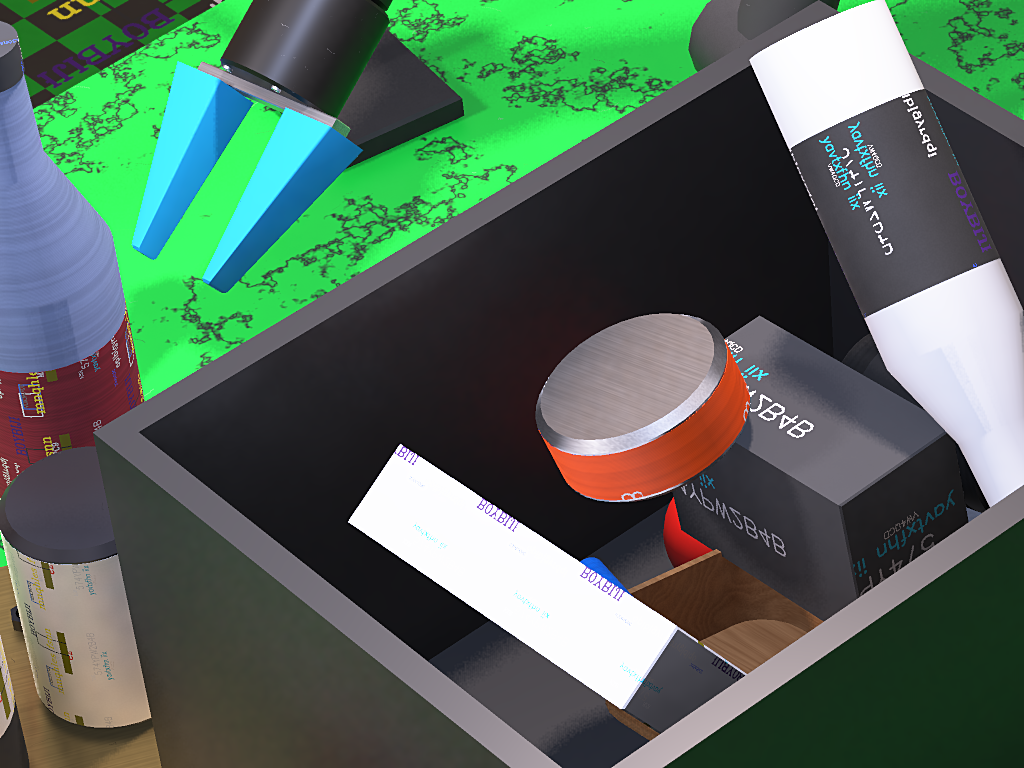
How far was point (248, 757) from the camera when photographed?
1723 millimetres

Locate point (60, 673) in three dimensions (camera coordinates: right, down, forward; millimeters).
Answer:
(-199, 127, 1844)

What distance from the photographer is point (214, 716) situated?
173.1cm

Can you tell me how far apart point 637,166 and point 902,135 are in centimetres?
16.8

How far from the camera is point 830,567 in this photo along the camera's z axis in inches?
67.74

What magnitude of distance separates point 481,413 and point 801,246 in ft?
0.623

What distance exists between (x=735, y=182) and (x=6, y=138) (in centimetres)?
32.6

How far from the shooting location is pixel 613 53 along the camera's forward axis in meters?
2.211

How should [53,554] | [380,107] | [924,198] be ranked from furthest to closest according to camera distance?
1. [380,107]
2. [53,554]
3. [924,198]

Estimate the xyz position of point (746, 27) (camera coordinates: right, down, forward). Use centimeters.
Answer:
(11.3, -17.1, 201.6)

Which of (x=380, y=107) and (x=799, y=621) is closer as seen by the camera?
(x=799, y=621)

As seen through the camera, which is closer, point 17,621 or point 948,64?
point 17,621

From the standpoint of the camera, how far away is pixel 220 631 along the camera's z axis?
167.9cm

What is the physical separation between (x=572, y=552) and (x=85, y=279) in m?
0.265

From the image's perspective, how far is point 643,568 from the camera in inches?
75.17

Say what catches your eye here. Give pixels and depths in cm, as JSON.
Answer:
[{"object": "can", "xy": [72, 592], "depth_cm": 180.5}]

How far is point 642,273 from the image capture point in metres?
1.847

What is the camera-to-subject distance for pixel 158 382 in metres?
2.042
